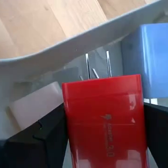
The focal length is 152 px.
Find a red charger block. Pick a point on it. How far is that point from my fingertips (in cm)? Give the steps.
Where the fingertips would meet: at (105, 108), depth ≈ 10.9 cm
Red charger block: at (104, 118), depth ≈ 8.6 cm
Forward = object depth - fingertip depth = 8.6 - 10.9 = -2.3 cm
Right of the fingertips ≈ -0.3 cm
Down from the fingertips ≈ 0.2 cm
Distance = √(forward² + right² + down²) = √((-2.3)² + (-0.3)² + 0.2²) = 2.3 cm
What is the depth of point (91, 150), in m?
0.086
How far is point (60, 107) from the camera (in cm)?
9.4
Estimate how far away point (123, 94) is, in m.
0.085
